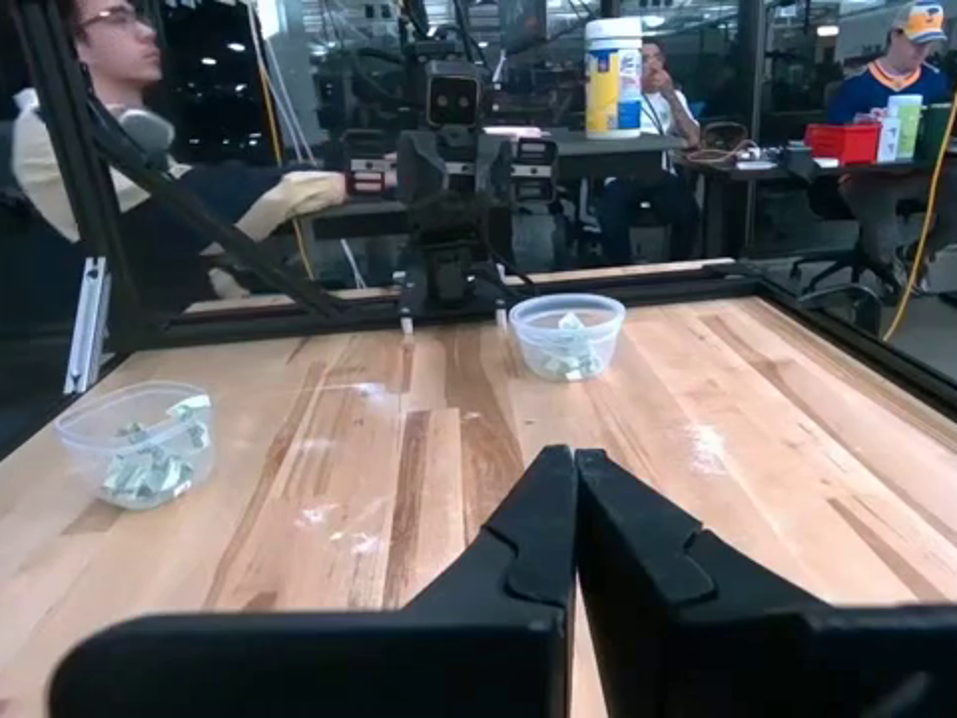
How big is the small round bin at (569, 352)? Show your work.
True size ≈ 8.7 cm
Opposite edges: (517, 337), (617, 337)
Size in the image = 617 - 517 = 100 px
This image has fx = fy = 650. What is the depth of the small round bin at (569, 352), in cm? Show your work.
Distance from the camera = focal length · true size / size in the image = 650 · 8.7 / 100 = 56.5 cm
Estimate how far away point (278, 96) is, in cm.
305.8
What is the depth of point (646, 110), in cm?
131.9
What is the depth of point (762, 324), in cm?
68.2
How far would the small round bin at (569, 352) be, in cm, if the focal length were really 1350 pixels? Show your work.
Distance from the camera = focal length · true size / size in the image = 1350 · 8.7 / 100 = 117.4 cm
